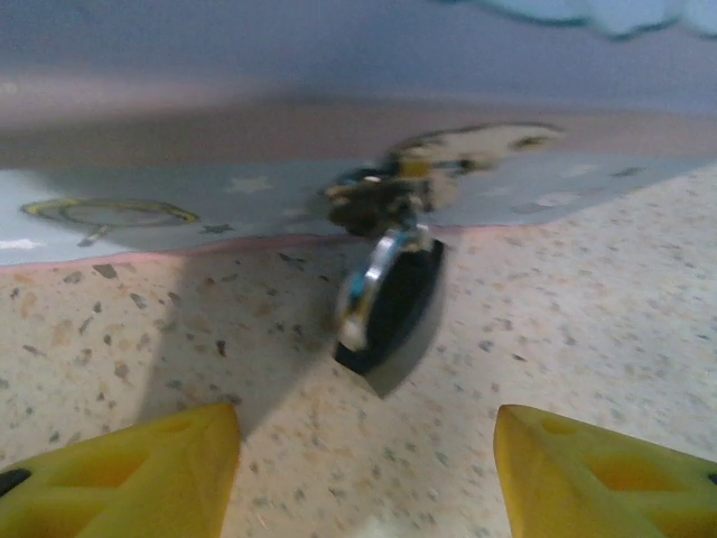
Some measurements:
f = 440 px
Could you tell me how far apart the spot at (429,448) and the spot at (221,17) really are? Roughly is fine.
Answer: The real-world distance between the spot at (429,448) and the spot at (221,17) is approximately 11 centimeters.
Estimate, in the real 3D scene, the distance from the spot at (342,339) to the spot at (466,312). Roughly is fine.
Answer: The straight-line distance between the spot at (342,339) and the spot at (466,312) is 6 centimeters.
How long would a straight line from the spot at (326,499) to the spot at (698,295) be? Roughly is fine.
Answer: Measured in 3D, the distance from the spot at (326,499) to the spot at (698,295) is 15 centimeters.
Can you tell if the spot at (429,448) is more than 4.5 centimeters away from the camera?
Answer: yes
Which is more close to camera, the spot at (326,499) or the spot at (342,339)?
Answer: The spot at (326,499) and the spot at (342,339) differ in depth, and the closer of them is the spot at (342,339).
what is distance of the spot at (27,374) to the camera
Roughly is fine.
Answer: From the lens, the spot at (27,374) is about 8 centimeters away.
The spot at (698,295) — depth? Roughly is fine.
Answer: Seen from the camera, the spot at (698,295) lies at a depth of 16 centimeters.
